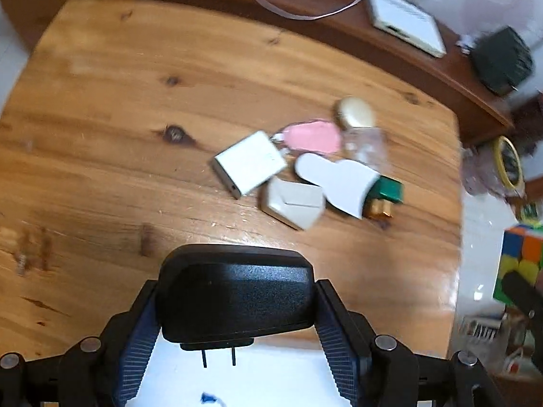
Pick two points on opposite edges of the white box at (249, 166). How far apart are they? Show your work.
Physical size ≈ 4.4 cm
Edges: (235, 144), (261, 183)
Apparent size = √((261 - 235)² + (183 - 144)²) = 47 px
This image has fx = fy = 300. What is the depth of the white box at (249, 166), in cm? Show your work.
Depth = focal length · physical size / apparent size = 300 · 4.4 / 47 = 28.1 cm
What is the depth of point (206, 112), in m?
0.298
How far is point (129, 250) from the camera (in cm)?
26.1
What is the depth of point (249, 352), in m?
0.261
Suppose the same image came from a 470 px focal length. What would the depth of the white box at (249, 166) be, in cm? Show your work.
Depth = focal length · physical size / apparent size = 470 · 4.4 / 47 = 44.0 cm
